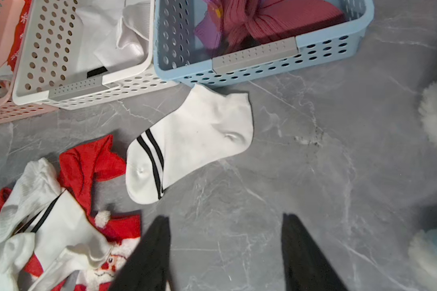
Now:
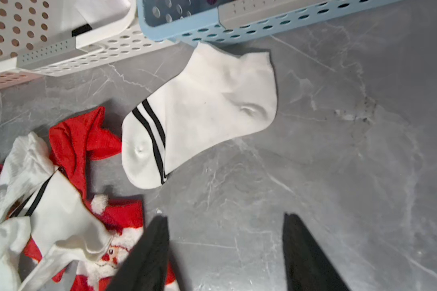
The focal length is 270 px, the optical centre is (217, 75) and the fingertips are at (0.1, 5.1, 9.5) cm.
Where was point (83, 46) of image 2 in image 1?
[107, 83]
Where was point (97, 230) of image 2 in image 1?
[99, 242]
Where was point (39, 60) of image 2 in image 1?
[69, 93]
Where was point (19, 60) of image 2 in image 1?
[51, 92]
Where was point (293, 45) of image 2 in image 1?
[265, 89]
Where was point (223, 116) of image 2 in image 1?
[211, 142]
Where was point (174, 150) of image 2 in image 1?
[171, 170]
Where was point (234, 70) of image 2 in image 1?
[221, 106]
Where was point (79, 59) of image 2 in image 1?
[96, 95]
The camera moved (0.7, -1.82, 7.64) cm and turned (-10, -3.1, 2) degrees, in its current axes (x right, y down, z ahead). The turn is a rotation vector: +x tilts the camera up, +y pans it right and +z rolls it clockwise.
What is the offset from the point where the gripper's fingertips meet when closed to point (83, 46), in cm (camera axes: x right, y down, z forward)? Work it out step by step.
Match in image 1: (107, 83)
Lens distortion: small
Corrected for the turn = (107, 83) rotated by (10, 3.1, -2) degrees = (122, 39)
Disparity in x = 122 − 83 = 39 px
Pixels from centre = 122 − 217 = -95 px
Depth = (focal length × move right − pixels from centre × move ahead) ÷ disparity = (270 × 0.7 − (-95) × 7.64) ÷ 39 = (189 − (-725.8)) ÷ 39 = 914.8 ÷ 39 = 23.5 cm
Right of the camera = (x − centre x) × depth ÷ focal length = (83 − 217) × 23.5 ÷ 270 = -11.7 cm
Down from the camera = (y − centre y) × depth ÷ focal length = (46 − 75) × 23.5 ÷ 270 = -2.5 cm
Offset = (right, down, depth) − fingertips = (-11.7, -2.5, 23.5) − (0.1, 5.1, 9.5) = (-11.8, -7.6, 14.0) cm
Is that point where the fingertips would close? no
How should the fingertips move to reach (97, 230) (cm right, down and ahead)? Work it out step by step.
Match in image 1: (99, 242)
Lens distortion: small
Corrected for the turn = (99, 242) rotated by (10, 3.1, -2) degrees = (130, 183)
Disparity in y = 183 − 230 = -47 px
Pixels from centre = 183 − 75 = 108 px
Depth = (focal length × move down − pixels from centre × move ahead) ÷ disparity = (270 × (-1.82) − 108 × 7.64) ÷ (-47) = (-491.4 − 825.12) ÷ (-47) = -1316.52 ÷ (-47) = 28.0 cm
Right of the camera ≈ -12.5 cm
Down from the camera ≈ 15.0 cm
Offset = (right, down, depth) − fingertips = (-12.5, 15.0, 28.0) − (0.1, 5.1, 9.5) = (-12.6, 9.9, 18.5) cm
Is that point where the fingertips would close? no
